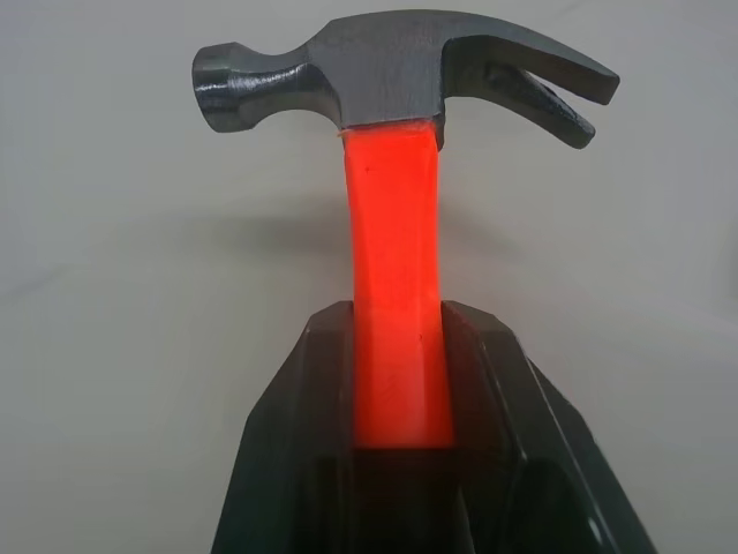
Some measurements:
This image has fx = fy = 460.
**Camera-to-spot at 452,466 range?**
3.0 inches

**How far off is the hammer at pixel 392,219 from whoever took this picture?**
3.6 inches

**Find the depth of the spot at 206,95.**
4.0 inches

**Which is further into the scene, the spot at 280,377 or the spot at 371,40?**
The spot at 371,40

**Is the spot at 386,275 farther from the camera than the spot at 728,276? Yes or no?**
No

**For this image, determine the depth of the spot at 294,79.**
3.9 inches

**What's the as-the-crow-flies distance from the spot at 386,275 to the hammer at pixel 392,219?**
0.4 inches

